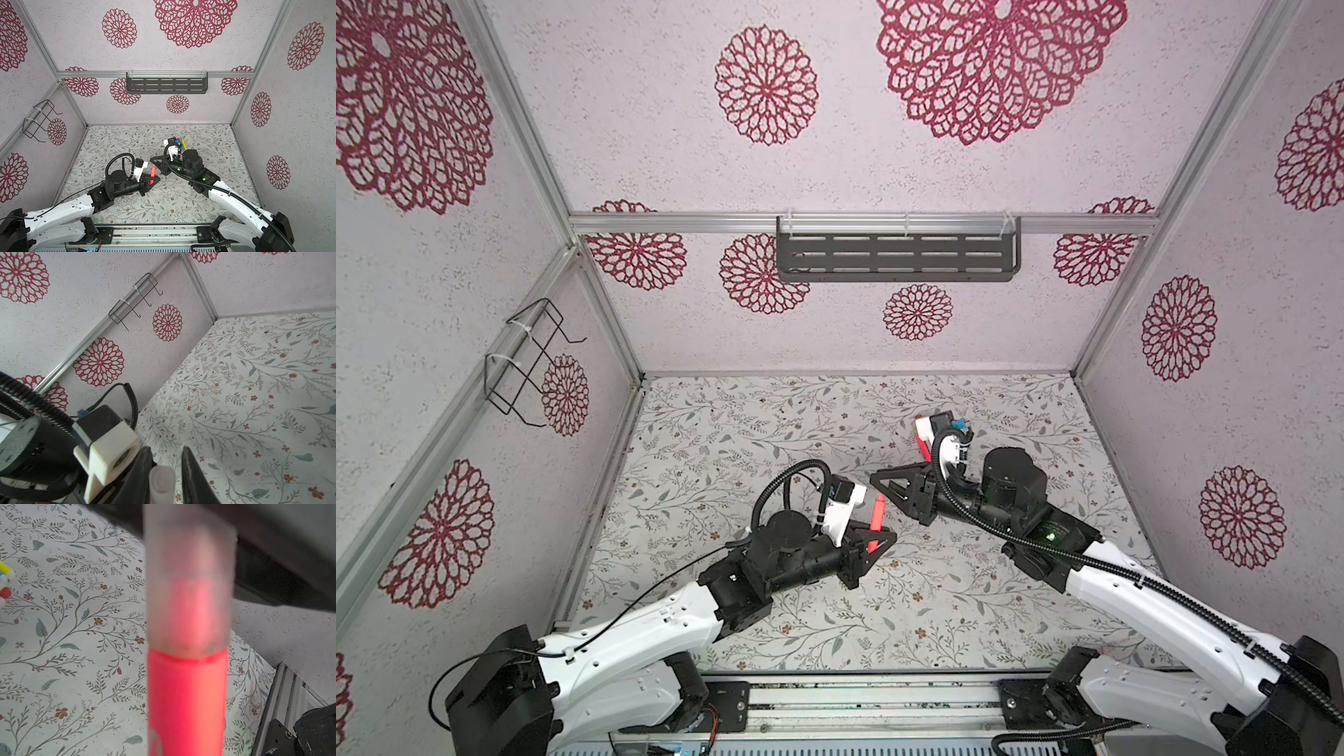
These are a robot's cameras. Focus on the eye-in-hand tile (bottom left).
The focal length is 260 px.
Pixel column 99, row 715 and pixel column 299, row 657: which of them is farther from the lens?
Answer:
pixel column 299, row 657
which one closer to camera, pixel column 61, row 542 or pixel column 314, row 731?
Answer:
pixel column 314, row 731
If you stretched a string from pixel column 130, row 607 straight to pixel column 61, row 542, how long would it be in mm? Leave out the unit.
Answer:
182
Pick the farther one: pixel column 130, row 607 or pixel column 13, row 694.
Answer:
pixel column 130, row 607
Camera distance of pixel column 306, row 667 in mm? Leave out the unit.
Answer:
646
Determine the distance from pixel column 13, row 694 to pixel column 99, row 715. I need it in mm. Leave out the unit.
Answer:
99
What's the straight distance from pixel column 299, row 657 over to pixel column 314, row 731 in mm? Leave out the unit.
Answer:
336
